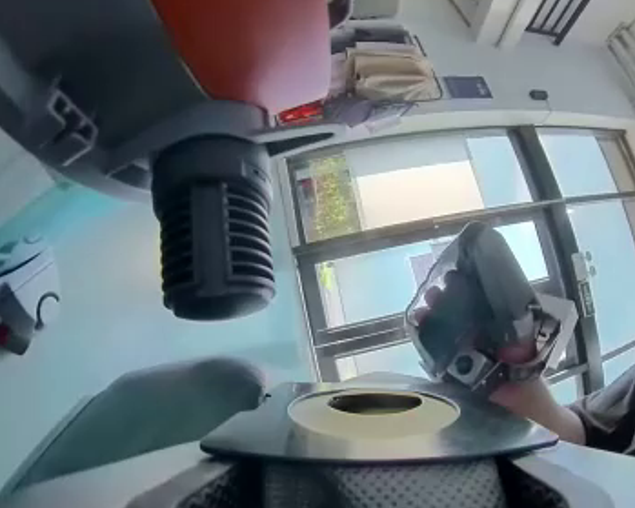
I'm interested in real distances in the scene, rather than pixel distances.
point-to-point distance the spot at pixel (384, 226)–the spot at pixel (362, 150) - 0.81 m.
the spot at pixel (506, 263) depth estimate - 0.18 m.
distance camera to the spot at pixel (362, 150) - 2.57 m.
depth reading for the spot at pixel (384, 226) - 2.31 m.
real distance the spot at pixel (379, 122) to the spot at pixel (506, 263) - 2.13 m.
the spot at pixel (534, 137) observed depth - 2.30 m.
straight-line distance the spot at pixel (534, 137) to the spot at pixel (344, 106) - 2.07 m.
the spot at pixel (344, 106) depth from viewpoint - 1.99 m.
